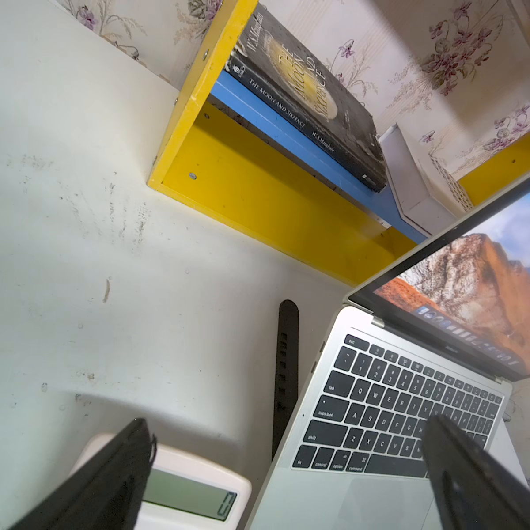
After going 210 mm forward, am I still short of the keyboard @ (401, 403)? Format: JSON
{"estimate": false}
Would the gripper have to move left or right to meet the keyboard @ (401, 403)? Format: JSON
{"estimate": "right"}
